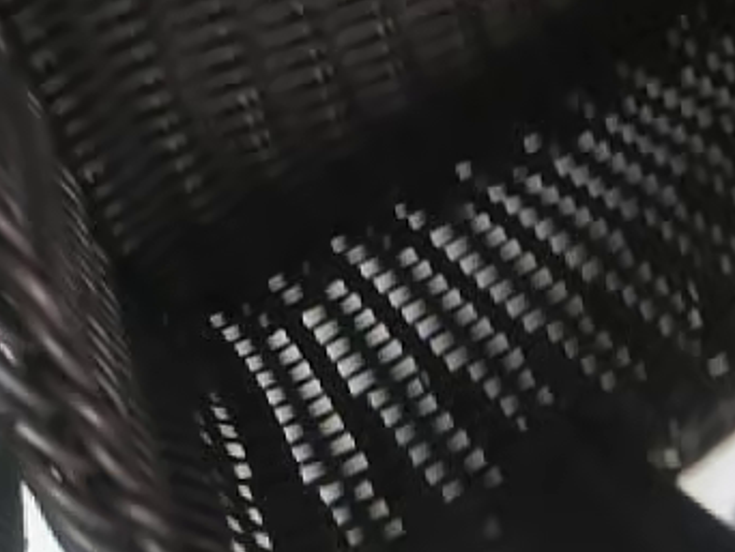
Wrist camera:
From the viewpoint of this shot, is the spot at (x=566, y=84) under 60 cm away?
yes
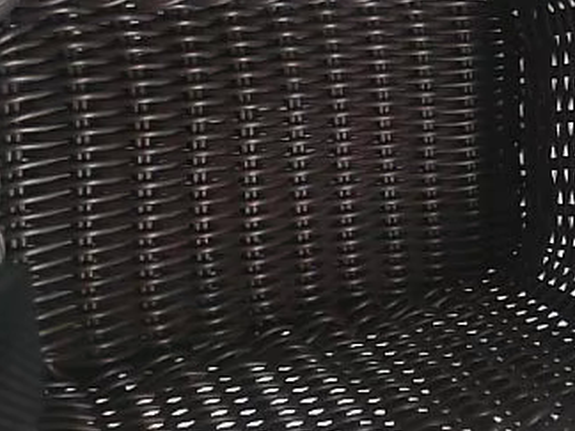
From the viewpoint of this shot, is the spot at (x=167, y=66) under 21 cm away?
no
